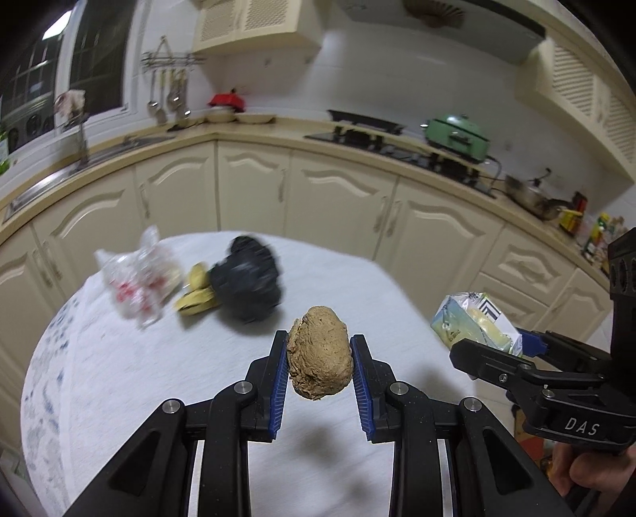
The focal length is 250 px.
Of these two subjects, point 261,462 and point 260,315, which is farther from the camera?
point 260,315

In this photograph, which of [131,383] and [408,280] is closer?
[131,383]

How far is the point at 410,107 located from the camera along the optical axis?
95.7 centimetres

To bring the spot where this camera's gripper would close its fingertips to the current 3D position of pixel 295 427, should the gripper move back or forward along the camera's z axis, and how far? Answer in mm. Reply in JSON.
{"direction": "forward", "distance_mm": 47}

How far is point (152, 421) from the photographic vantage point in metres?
0.055

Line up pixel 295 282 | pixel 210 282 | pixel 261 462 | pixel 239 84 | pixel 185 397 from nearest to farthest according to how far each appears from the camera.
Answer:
pixel 261 462 → pixel 185 397 → pixel 210 282 → pixel 295 282 → pixel 239 84

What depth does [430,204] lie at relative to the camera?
71.4 cm

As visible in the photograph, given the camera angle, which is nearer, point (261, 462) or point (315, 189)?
point (261, 462)

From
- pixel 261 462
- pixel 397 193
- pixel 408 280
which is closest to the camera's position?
pixel 261 462

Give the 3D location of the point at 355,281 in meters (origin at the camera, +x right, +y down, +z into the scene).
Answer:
(0.046, 0.004, 0.328)

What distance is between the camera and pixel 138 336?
21.2 centimetres

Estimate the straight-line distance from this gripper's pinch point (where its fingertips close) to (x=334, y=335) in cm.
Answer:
1.9

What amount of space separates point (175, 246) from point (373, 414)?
36.3cm

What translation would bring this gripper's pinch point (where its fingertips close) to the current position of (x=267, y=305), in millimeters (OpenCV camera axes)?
(-51, -9, 111)

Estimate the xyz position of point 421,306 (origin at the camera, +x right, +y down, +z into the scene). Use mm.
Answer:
(397, 111, 939)

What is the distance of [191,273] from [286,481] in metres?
0.226

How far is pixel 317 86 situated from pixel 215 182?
0.743 meters

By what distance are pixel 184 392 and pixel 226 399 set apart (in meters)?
0.154

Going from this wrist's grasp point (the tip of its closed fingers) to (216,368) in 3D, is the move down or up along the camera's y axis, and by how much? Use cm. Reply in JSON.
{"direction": "down", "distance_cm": 4.7}

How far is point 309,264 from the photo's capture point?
347 mm

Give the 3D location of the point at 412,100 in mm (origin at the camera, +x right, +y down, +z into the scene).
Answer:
(440, -846, 931)

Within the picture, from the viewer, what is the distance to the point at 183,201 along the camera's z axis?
0.824m

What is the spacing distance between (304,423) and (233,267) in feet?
0.506

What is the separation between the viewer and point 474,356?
0.127 m

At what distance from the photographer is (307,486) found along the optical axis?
0.456 feet

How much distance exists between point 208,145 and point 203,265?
800 millimetres

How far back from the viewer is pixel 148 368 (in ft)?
0.620
